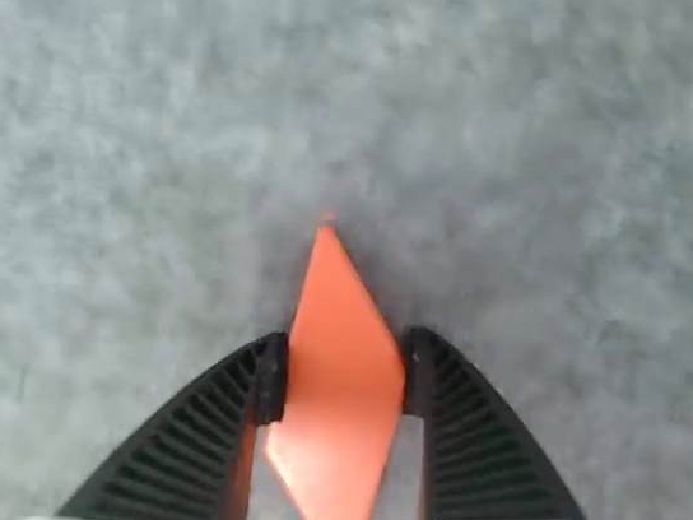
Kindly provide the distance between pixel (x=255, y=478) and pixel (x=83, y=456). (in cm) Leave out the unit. 4
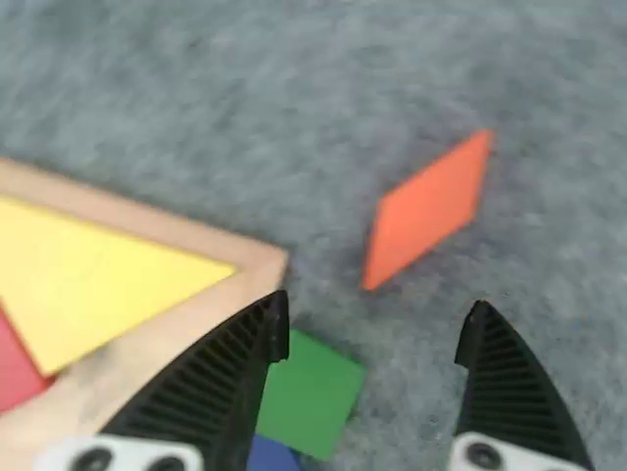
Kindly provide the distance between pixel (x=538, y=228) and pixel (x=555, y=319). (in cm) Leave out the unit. 4
